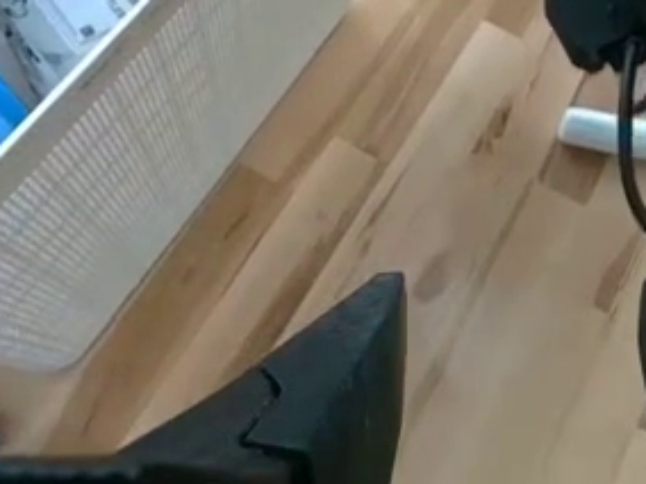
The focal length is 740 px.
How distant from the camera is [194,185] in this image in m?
0.471

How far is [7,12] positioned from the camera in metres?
0.497

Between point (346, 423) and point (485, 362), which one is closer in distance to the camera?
point (346, 423)

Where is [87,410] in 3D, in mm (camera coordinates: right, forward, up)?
(-132, 466, -96)

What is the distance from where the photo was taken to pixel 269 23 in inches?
16.71

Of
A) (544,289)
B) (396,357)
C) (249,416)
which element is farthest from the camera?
(544,289)

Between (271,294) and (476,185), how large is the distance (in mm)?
155

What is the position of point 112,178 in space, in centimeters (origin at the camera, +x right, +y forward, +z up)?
(-9.5, 36.4, 3.0)

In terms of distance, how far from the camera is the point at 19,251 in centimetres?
32.9

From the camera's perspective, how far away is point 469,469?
1.449ft

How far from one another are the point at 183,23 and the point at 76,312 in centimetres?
17.5

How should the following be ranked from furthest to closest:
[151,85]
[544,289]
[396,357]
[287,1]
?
[544,289] → [287,1] → [151,85] → [396,357]

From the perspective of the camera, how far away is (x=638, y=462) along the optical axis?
17.18 inches

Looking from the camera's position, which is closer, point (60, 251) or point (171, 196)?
point (60, 251)

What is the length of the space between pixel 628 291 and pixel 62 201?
34.4 cm

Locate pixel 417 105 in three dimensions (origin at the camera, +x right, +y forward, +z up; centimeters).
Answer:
(6.8, 52.4, 9.8)

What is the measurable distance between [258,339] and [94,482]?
43.9 centimetres

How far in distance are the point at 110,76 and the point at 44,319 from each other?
0.471ft

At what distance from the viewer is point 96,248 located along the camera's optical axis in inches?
15.69

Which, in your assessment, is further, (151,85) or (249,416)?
(151,85)

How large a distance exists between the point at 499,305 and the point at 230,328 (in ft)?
0.554

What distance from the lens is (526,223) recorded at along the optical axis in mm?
491

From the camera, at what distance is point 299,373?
0.077 m
